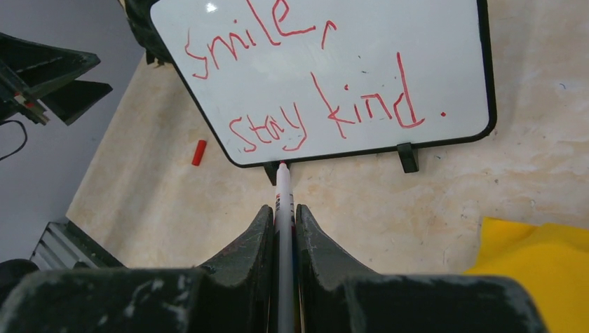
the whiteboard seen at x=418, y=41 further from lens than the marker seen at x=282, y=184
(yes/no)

yes

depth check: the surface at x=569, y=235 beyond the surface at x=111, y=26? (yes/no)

no

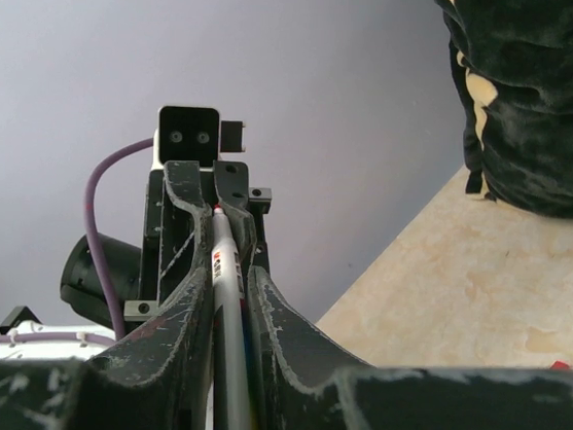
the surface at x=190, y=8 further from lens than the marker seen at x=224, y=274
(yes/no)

yes

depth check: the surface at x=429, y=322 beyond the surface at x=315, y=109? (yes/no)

no

